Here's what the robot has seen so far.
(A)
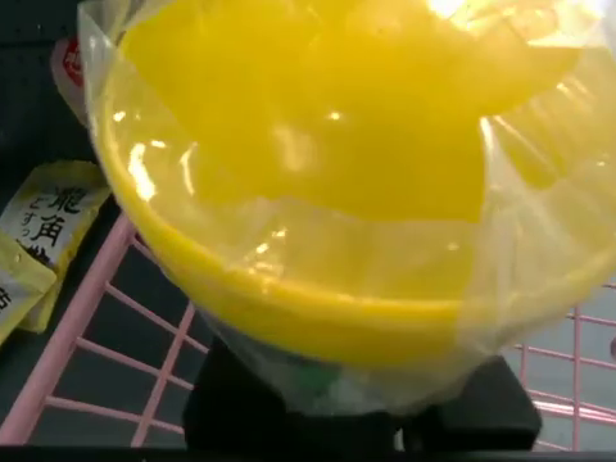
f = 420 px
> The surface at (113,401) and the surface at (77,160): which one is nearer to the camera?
the surface at (113,401)
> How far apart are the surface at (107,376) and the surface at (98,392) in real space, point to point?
14 mm
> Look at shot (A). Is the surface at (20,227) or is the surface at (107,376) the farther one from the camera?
the surface at (20,227)
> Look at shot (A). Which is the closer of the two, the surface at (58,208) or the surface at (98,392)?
the surface at (98,392)
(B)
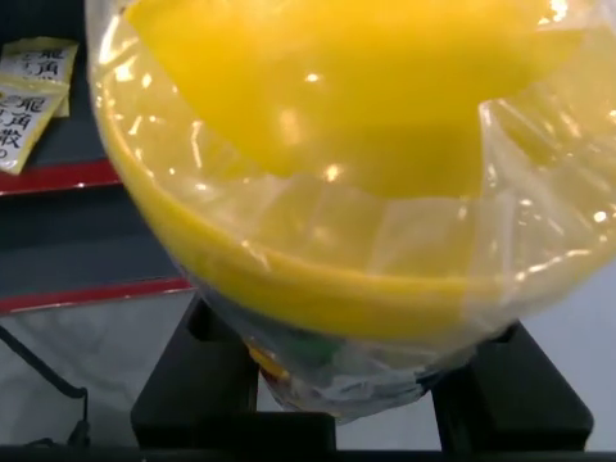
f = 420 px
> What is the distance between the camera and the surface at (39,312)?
1067 mm
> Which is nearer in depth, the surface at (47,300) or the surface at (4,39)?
the surface at (4,39)
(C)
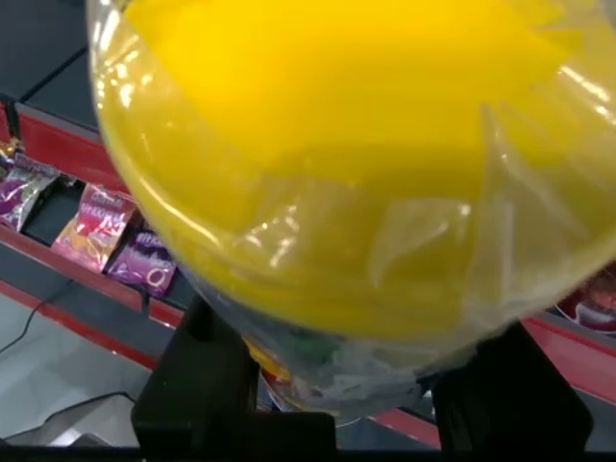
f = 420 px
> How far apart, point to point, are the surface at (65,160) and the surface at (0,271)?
1024 mm
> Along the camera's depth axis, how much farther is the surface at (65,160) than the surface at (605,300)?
105 mm
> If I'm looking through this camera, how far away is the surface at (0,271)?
1140 mm
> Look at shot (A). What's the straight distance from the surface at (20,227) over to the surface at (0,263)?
42 mm
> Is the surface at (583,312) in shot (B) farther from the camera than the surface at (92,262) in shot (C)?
yes
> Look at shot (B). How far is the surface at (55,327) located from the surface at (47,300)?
93 mm
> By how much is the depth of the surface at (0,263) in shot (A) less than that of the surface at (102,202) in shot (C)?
330 mm
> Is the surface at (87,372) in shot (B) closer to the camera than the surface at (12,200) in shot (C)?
no
